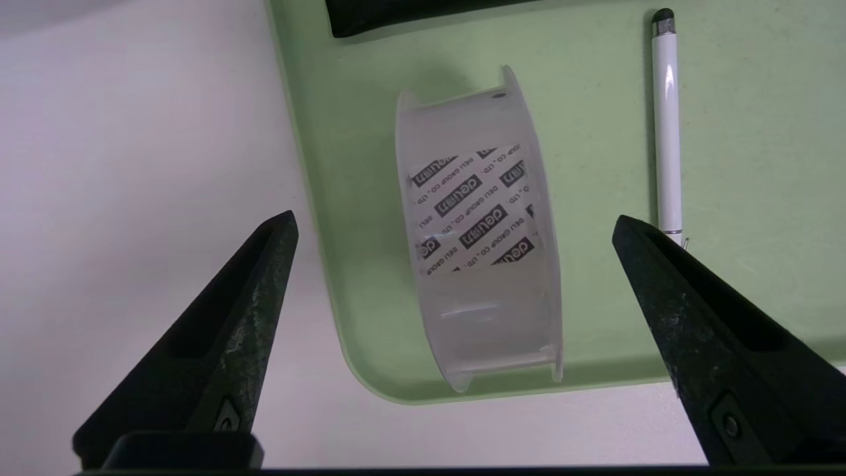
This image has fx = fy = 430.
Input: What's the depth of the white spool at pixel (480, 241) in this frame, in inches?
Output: About 4.2 inches.
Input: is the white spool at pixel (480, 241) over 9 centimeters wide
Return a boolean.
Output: false
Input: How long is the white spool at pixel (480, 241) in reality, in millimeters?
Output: I'd say 83 millimeters.
